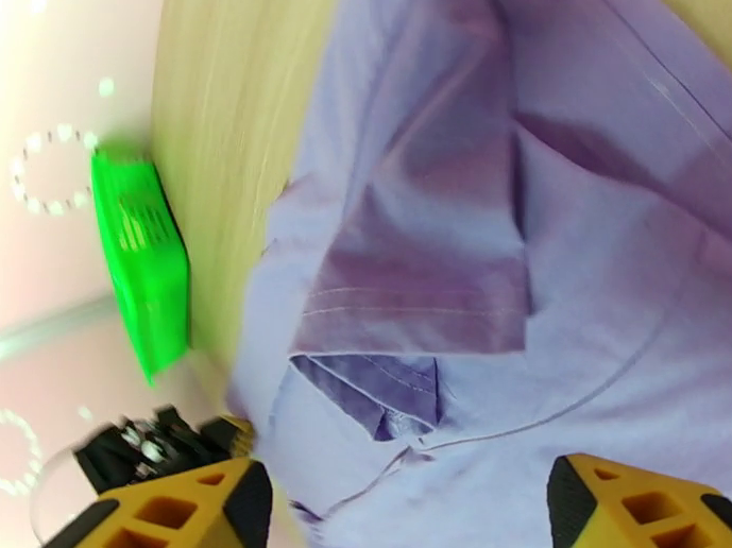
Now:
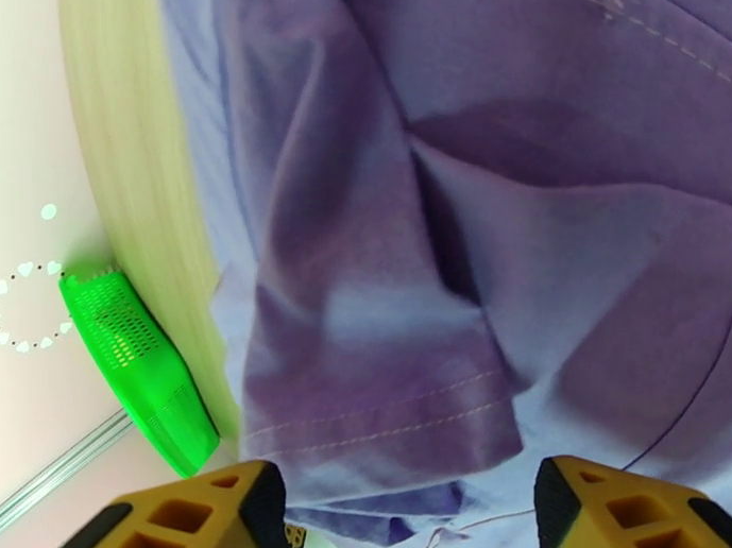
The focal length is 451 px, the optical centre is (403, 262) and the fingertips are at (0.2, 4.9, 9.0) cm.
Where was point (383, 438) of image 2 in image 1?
[433, 313]
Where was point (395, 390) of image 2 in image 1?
[449, 283]
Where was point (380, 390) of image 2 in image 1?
[438, 281]
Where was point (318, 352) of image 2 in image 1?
[398, 244]
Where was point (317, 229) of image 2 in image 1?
[435, 160]
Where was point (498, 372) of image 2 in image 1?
[523, 291]
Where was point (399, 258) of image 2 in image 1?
[489, 192]
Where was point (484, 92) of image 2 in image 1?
[569, 111]
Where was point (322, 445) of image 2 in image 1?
[386, 308]
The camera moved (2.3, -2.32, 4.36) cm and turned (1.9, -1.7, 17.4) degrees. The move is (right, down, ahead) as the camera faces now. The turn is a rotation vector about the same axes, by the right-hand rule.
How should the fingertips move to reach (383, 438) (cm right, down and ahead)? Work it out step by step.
Same point in image 1: (433, 313)
Lens distortion: too large to triangulate
Estimated depth ≈ 9.8 cm
Right of the camera ≈ -0.5 cm
Down from the camera ≈ 4.0 cm
From the fingertips = (right, down, depth) − fingertips = (-0.5, 4.0, 9.8) − (0.2, 4.9, 9.0) = (-0.7, -0.9, 0.8) cm
Between the fingers? maybe
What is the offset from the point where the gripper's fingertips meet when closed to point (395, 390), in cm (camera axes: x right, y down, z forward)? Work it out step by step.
Same point in image 1: (449, 283)
Lens distortion: small
Without the rotation = (449, 283) rotated by (-1.9, 1.7, -17.4) degrees = (469, 281)
Parallax in y = 281 − 390 = -109 px
Pixels from centre = 281 − 262 = 19 px
Depth = (focal length × move down − pixels from centre × move ahead) ÷ parallax = (451 × (-2.32) − 19 × 4.36) ÷ (-109) = (-1046.32 − 82.84) ÷ (-109) = -1129.16 ÷ (-109) = 10.4 cm
Right of the camera = (x − centre x) × depth ÷ focal length = (395 − 403) × 10.4 ÷ 451 = -0.2 cm
Down from the camera = (y − centre y) × depth ÷ focal length = (390 − 262) × 10.4 ÷ 451 = 3.0 cm
From the fingertips = (right, down, depth) − fingertips = (-0.2, 3.0, 10.4) − (0.2, 4.9, 9.0) = (-0.4, -1.9, 1.4) cm
Between the fingers? no
